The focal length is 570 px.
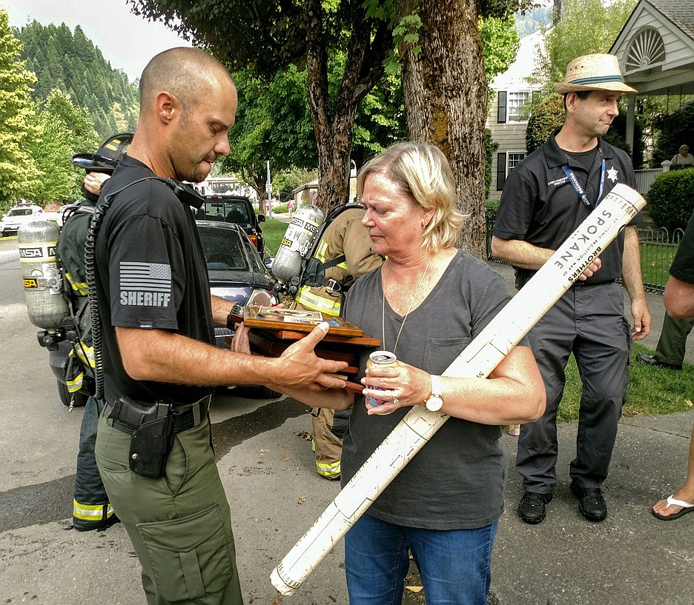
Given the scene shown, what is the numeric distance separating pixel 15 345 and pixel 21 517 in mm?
5506

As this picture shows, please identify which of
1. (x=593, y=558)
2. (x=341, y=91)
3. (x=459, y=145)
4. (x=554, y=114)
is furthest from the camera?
(x=554, y=114)

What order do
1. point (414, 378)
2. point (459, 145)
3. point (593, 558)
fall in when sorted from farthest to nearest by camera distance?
1. point (459, 145)
2. point (593, 558)
3. point (414, 378)

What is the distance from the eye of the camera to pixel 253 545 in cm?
334

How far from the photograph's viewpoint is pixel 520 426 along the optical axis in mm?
3646

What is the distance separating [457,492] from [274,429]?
356 cm

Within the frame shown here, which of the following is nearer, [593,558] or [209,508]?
[209,508]

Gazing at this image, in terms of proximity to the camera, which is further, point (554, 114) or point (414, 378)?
point (554, 114)

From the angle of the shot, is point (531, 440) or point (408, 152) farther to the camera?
point (531, 440)

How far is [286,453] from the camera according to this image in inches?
181

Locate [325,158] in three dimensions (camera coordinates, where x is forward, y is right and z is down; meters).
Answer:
(10.68, -0.41, -2.71)

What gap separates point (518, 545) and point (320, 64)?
31.0 ft

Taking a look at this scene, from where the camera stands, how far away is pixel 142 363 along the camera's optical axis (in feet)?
5.30

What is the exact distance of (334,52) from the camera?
1287 cm

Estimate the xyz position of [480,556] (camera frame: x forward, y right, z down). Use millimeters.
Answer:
(1787, 422, 802)

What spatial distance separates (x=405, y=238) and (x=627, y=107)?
21766 millimetres

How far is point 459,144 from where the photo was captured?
14.6 ft

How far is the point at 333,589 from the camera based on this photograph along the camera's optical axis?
2.92 m

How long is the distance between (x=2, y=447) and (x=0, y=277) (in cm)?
1302

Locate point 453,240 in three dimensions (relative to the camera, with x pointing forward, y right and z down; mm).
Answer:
(1880, 353, -207)

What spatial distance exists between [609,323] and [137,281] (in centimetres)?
262

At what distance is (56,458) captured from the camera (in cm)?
463

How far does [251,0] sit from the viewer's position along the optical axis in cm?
1077
